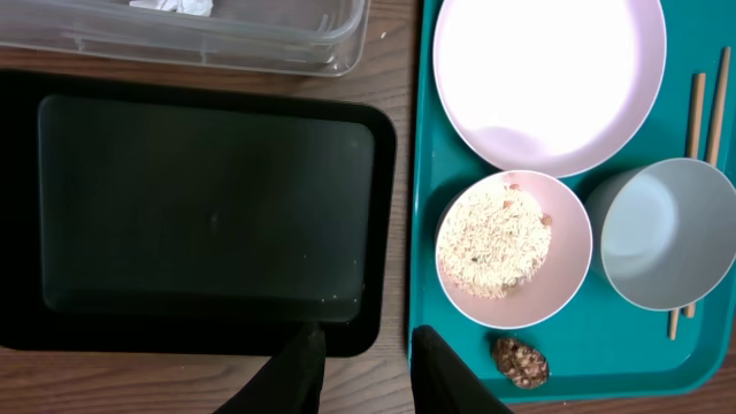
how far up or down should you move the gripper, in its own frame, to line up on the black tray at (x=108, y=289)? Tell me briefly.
You'd move 113 mm down.
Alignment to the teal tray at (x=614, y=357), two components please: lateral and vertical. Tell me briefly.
Roughly 233 mm to the right and 208 mm down.
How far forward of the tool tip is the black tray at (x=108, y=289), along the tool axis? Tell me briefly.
About 162 mm along the axis.
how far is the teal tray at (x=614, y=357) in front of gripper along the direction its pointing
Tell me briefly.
I'd say 183 mm.
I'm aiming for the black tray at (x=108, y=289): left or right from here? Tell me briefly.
Should be left.
